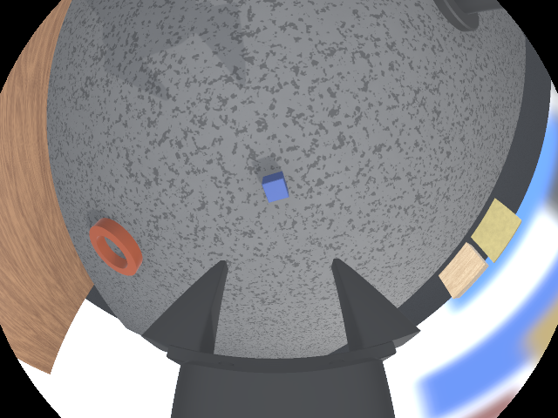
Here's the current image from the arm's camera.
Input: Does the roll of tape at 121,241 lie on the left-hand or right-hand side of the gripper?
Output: Going by the photo, left.
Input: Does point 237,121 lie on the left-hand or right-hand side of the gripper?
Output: Going by the photo, left.
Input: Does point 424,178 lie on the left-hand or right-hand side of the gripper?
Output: Going by the photo, right.
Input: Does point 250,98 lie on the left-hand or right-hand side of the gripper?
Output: Going by the photo, left.
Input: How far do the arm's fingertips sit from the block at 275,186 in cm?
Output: Something like 9.0cm.
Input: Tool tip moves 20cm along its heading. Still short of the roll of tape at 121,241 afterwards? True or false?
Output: False
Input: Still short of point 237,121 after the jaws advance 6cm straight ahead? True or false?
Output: True
